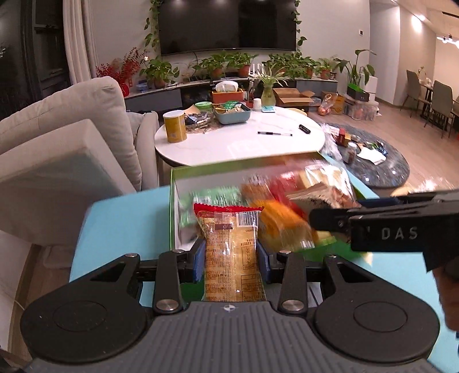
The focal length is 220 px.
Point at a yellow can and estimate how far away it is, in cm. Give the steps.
Pixel: (175, 126)
Edge pixels: (164, 128), (185, 125)
Size in pixels = sqrt((185 - 164)**2 + (128 - 125)**2) = 21 px
Physical size ~ 8.0 cm
Distance = focal length * physical size / size in pixels = 220 * 8.0 / 21 = 83.8 cm
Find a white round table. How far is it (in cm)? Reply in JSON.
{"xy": [238, 141], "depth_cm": 79.8}
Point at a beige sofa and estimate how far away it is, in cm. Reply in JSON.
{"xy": [57, 149], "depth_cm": 27.8}
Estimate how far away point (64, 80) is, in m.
1.36
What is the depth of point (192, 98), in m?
2.08
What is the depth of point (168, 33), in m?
1.70
